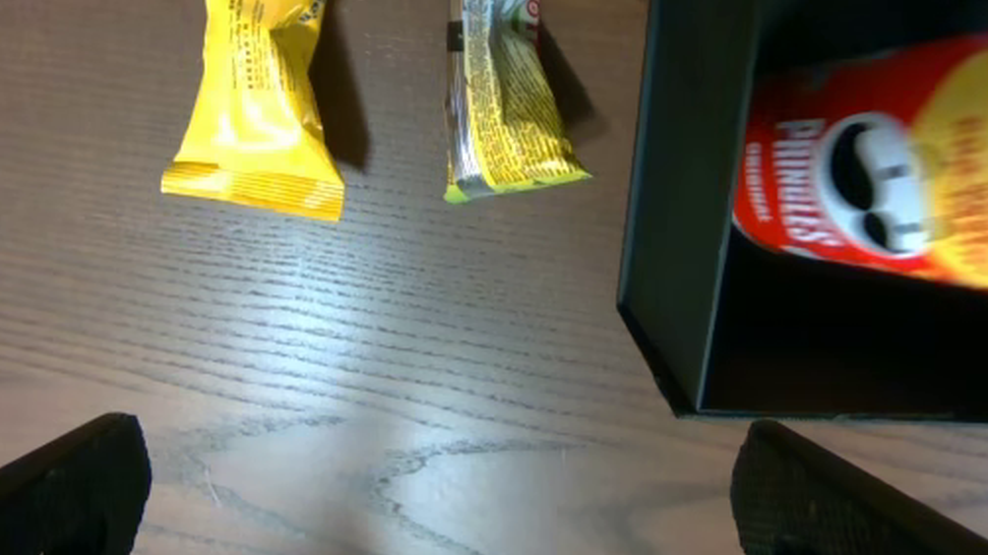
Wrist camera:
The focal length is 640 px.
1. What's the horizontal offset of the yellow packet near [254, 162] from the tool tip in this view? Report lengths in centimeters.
6.2cm to the left or so.
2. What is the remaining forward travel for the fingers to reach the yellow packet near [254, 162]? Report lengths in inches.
The yellow packet near [254, 162] is 5.4in ahead.
